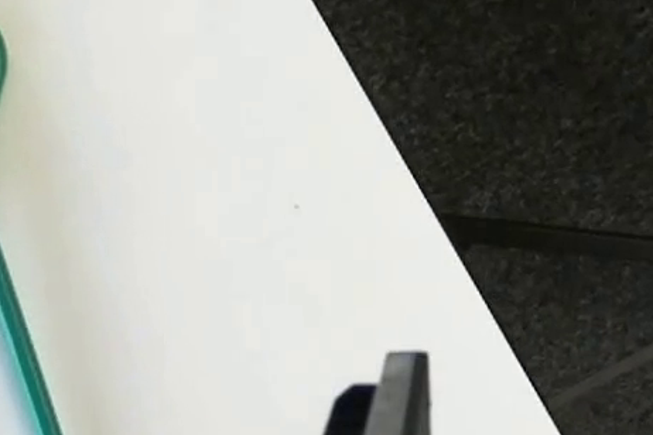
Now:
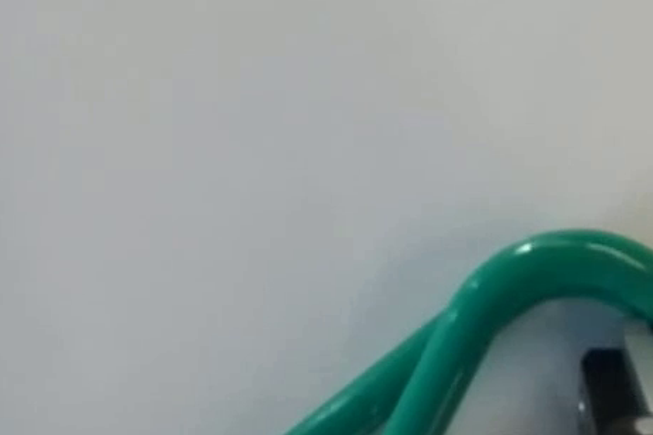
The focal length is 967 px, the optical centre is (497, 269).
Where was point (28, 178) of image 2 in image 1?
out of view
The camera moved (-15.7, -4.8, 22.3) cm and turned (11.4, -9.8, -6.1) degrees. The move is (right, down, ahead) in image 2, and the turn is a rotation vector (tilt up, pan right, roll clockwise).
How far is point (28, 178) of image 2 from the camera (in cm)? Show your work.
Match in image 1: out of view, so can't triangulate
Depth ≈ 17.1 cm
